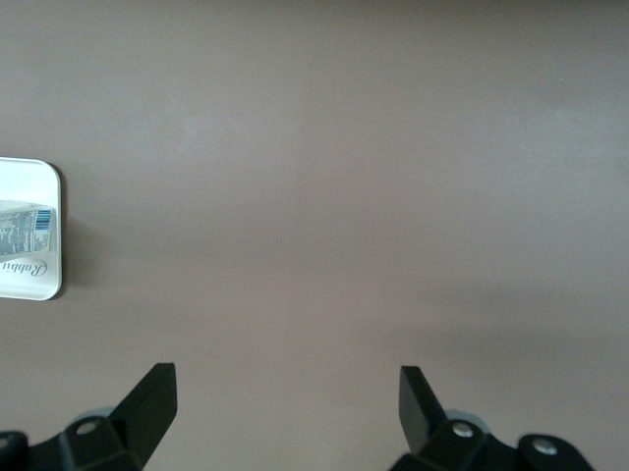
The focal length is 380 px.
what is distance between the tray at column 28, row 181 and the point at column 240, row 103
(Unit: meters) Answer in a sentence.
In the real scene, the tray at column 28, row 181 and the point at column 240, row 103 are separated by 0.350 m, point to point.
Where along the depth axis is the tray at column 28, row 181, counting from the camera (meters)? Answer in a sentence.
The tray at column 28, row 181 lies at roughly 0.578 m from the camera.
I need the actual distance from the point at column 511, row 15 to the point at column 449, row 332, not the on-screen one. (Unit: meters) Answer in a sentence.
The point at column 449, row 332 lies at a distance from the point at column 511, row 15 of about 0.457 m.
What's the depth to the point at column 511, row 15 (meters)? Answer in a sentence.
The point at column 511, row 15 lies at roughly 0.514 m from the camera.
Camera-to-point at column 449, row 332 range (meters)? Answer in a sentence.
The distance between the lens and the point at column 449, row 332 is 0.575 m.
Say how far the point at column 50, row 122 is from the point at column 598, row 112. (Unit: meters) Reply in plain English.
Straight-line distance, the point at column 50, row 122 to the point at column 598, row 112: 0.797 m.
